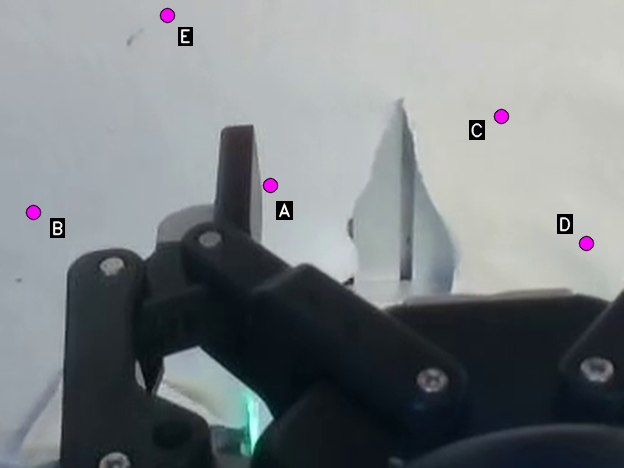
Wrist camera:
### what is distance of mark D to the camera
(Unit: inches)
28.9 inches or so.

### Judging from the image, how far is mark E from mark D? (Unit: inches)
Looks like 12.5 inches.

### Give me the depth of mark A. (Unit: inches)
Close to 27.0 inches.

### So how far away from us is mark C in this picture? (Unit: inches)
Roughly 25.9 inches.

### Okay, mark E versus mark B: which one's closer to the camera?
Mark E, by the look of it.

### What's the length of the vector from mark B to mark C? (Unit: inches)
They're about 11.6 inches apart.

